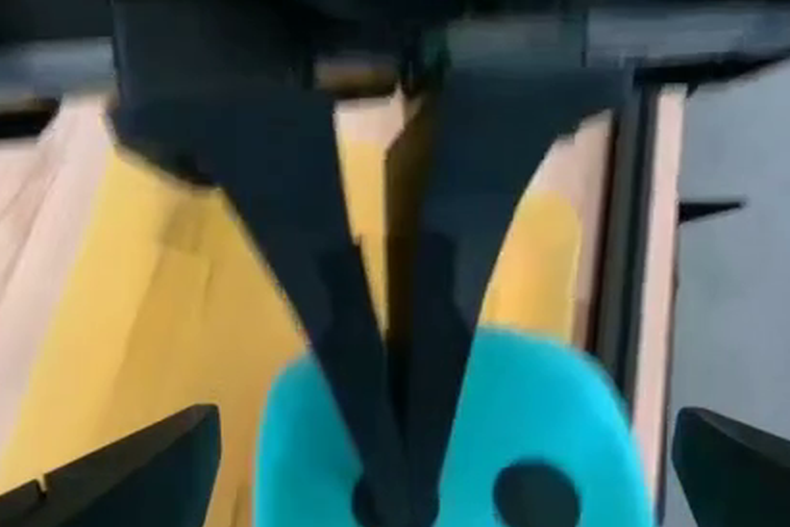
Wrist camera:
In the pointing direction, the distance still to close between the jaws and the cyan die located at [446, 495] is 1.1 centimeters.
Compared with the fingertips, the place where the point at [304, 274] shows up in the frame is higher.
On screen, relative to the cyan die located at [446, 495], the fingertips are higher.
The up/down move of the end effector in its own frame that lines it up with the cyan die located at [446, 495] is 2.2 centimeters down.
